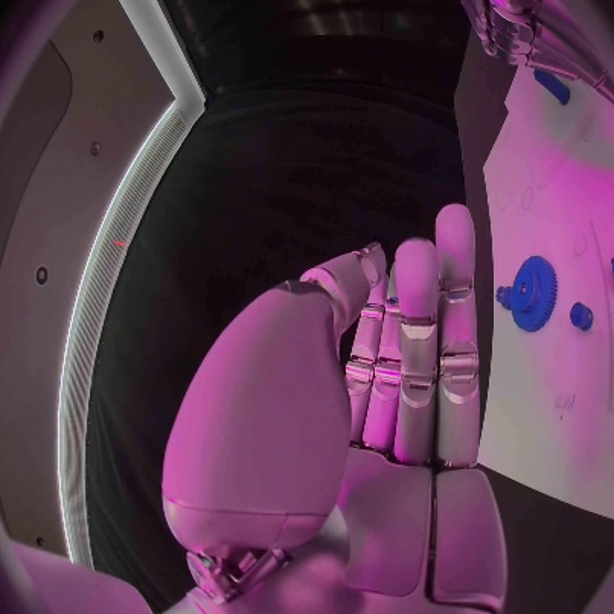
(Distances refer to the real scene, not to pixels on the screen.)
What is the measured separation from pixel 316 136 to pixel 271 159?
0.665ft

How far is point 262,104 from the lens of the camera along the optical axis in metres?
0.922

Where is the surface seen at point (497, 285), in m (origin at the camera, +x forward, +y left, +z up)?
(0.207, -0.259, 0.029)

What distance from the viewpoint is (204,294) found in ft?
2.348

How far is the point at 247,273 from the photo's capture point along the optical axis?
0.695 m

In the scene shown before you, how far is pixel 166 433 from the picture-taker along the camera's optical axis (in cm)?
62.3

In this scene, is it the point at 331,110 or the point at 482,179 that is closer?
the point at 482,179

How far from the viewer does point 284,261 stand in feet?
2.218

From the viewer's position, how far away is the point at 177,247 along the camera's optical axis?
80.5cm

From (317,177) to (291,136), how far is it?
255mm

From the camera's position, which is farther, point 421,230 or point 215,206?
point 215,206

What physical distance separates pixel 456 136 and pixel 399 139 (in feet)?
0.939

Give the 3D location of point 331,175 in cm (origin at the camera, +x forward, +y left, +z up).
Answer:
(71.5, -8.6, 39.4)

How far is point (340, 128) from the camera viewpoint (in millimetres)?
763

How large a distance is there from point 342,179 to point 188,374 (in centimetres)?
79.3

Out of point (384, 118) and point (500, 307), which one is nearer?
point (500, 307)

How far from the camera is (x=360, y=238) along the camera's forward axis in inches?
25.16
